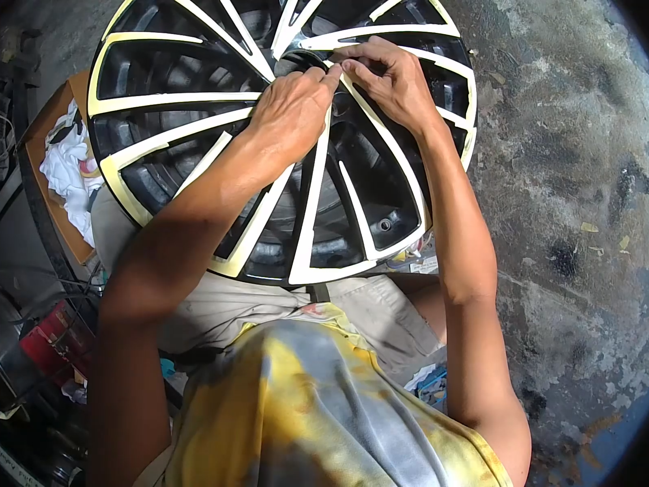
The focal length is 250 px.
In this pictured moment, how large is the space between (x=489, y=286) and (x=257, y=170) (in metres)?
0.301

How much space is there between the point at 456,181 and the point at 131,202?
1.188ft

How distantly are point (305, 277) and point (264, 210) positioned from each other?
0.091 metres

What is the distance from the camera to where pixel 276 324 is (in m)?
0.369

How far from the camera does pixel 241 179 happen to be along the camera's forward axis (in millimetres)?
201

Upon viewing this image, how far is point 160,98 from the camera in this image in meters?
0.190

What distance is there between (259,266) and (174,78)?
43.1 centimetres

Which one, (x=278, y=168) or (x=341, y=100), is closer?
(x=278, y=168)

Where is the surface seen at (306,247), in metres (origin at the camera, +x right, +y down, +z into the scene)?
(-0.021, 0.004, 0.289)

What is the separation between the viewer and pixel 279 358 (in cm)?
29.1

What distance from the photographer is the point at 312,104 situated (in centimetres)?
21.6

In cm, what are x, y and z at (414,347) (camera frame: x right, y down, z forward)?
(17.2, 19.4, 42.0)

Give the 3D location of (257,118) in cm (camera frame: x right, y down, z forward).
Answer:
(-6.2, -11.8, 21.0)

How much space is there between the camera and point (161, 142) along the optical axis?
0.681 feet

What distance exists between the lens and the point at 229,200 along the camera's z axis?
0.664 ft

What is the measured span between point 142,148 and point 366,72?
0.270 meters

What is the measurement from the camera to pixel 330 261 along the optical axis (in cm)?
31.7

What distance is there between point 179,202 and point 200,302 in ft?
0.557

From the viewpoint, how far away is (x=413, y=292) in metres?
0.454
